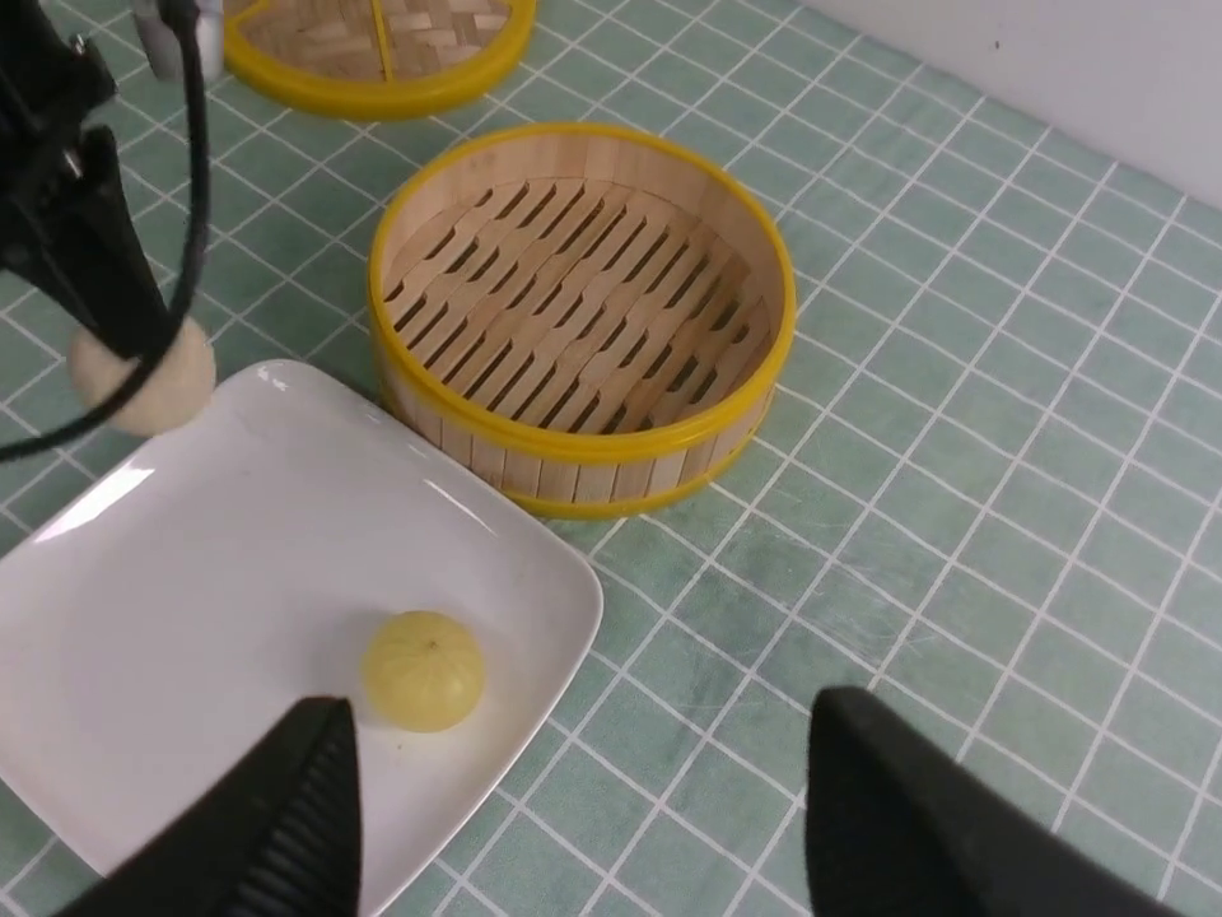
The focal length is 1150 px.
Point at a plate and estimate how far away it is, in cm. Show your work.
Location: (183, 609)
Opposite edges: (80, 855), (443, 455)
Apparent span = √((443 − 80)² + (855 − 455)²) = 540 px
Physical span ≈ 24.3 cm
Distance = focal length × physical span ÷ apparent span = 1150 × 24.3 ÷ 540 = 51.8 cm
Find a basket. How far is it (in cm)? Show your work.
Location: (586, 294)
Opposite edges: (403, 187), (754, 429)
Apparent span = √((754 − 403)² + (429 − 187)²) = 426 px
Physical span ≈ 22.8 cm
Distance = focal length × physical span ÷ apparent span = 1150 × 22.8 ÷ 426 = 61.5 cm
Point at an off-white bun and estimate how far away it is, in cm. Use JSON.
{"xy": [172, 396], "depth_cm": 46.9}
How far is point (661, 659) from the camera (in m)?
0.554
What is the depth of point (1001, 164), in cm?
75.4
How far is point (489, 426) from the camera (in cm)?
54.6
